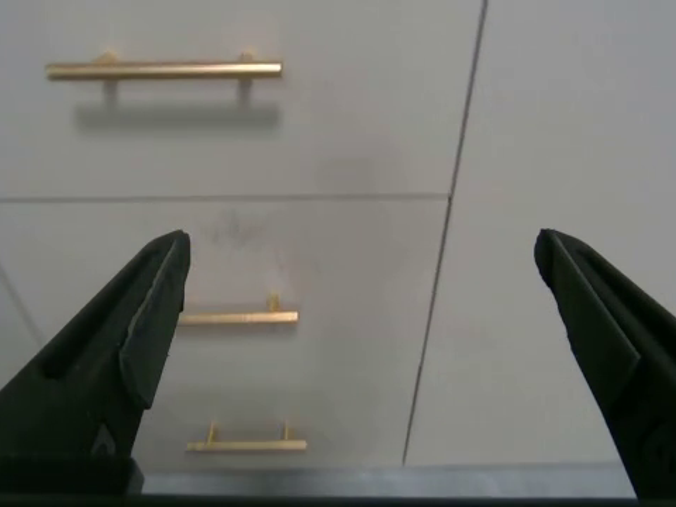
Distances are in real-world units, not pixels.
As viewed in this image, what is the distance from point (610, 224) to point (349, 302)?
0.271 meters

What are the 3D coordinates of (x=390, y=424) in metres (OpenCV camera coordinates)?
(0.076, 0.247, 0.668)

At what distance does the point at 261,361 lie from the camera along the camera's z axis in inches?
21.52

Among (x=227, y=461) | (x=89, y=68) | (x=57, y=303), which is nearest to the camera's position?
(x=89, y=68)

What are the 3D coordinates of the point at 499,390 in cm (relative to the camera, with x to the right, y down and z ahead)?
(22.5, 19.2, 64.5)

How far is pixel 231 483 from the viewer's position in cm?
71.2

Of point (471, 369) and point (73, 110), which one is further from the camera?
point (471, 369)

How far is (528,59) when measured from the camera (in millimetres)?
338

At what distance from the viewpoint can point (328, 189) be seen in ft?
1.303

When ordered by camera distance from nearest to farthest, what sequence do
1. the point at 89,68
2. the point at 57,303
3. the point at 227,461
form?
the point at 89,68
the point at 57,303
the point at 227,461

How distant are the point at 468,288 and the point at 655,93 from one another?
0.239 meters

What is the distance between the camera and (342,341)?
535 millimetres

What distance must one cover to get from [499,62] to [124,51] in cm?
26.6

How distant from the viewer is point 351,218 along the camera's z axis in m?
0.421

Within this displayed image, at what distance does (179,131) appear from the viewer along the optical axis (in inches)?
13.83

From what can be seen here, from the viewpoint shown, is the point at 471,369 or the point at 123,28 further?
the point at 471,369

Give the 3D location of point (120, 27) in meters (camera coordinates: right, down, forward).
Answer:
(-0.144, -0.150, 0.301)

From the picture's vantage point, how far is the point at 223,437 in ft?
2.151

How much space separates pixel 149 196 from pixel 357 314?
0.245m

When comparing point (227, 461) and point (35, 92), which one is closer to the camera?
point (35, 92)

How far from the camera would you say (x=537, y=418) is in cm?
70.2

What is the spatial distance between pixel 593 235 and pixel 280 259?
31.2 cm

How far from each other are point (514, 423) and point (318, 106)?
1.907 ft
